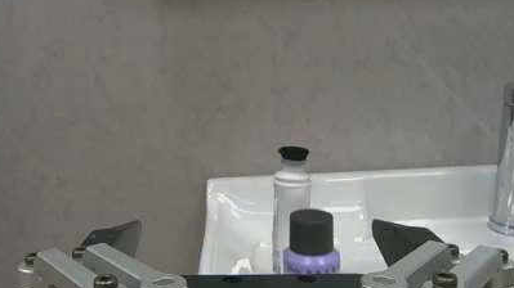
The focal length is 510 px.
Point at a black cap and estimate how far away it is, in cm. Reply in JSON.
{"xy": [311, 224], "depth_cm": 38.1}
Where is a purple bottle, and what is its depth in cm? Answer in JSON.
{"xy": [311, 255], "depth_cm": 38.3}
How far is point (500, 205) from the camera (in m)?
0.651
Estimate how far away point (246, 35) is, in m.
0.685
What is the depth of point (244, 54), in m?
0.689
